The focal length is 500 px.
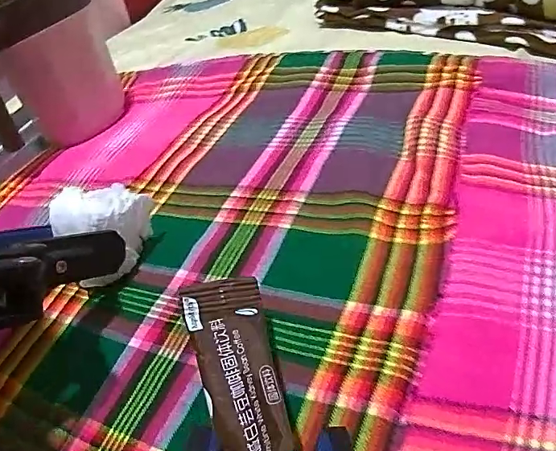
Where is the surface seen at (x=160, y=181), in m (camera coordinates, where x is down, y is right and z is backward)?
(-0.026, -0.064, -0.269)

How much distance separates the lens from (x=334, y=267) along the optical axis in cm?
18.8

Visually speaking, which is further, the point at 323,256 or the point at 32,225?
the point at 32,225

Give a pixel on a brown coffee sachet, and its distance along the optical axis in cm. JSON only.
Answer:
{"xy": [251, 399], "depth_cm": 12.7}

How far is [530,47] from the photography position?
50.2 cm

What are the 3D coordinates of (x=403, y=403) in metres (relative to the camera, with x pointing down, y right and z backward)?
(0.051, 0.037, -0.135)

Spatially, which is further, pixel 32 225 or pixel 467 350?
pixel 32 225

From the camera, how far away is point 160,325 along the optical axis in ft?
0.60

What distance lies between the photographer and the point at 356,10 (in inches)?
24.68

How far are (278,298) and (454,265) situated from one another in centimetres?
6.7

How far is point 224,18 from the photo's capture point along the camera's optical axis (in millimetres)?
823

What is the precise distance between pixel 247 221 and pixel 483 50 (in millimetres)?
453

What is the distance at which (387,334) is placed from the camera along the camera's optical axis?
0.16 metres

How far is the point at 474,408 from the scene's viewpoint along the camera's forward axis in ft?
0.42

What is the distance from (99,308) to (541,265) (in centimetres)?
17.8

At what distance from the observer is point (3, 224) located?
0.29 metres

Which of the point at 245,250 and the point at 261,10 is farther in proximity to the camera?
the point at 261,10

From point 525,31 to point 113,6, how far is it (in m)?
0.98
